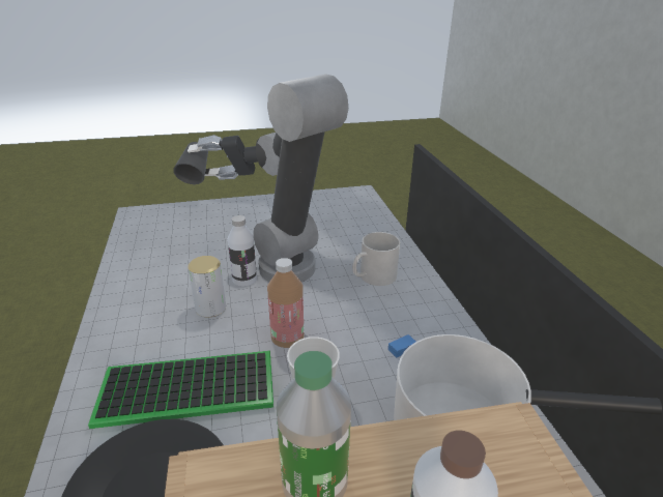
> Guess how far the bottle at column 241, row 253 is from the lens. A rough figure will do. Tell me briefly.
The depth is 107 cm.
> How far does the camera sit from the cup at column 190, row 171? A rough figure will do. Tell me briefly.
135 cm from the camera.
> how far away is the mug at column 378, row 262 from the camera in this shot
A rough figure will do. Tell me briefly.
About 109 cm.
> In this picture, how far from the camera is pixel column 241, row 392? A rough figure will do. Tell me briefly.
It's about 82 cm away.
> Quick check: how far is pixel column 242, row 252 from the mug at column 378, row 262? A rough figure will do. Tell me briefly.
It comes to 31 cm.
